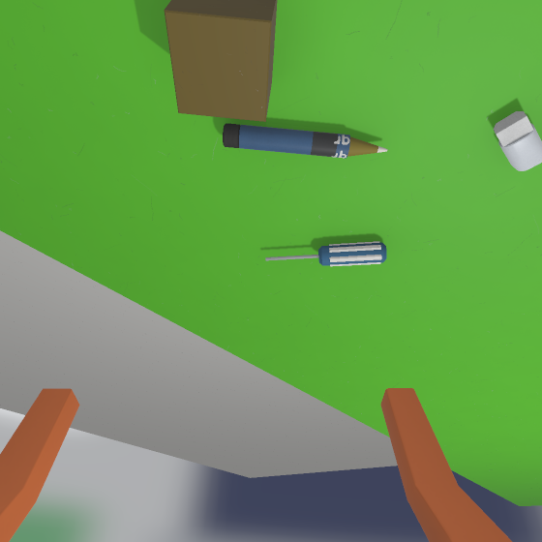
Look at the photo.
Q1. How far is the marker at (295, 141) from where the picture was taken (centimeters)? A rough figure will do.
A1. The camera is 25 cm from the marker at (295, 141).

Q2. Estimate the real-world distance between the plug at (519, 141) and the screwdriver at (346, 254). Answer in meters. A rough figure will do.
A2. Just about 0.15 m.

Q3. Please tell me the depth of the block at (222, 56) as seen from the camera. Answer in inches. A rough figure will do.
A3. 7 in or so.

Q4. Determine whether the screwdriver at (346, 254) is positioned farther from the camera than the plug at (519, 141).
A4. Yes.

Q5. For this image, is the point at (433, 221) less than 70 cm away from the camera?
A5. Yes.

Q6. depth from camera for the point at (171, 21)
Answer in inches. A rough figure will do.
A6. 7 in.

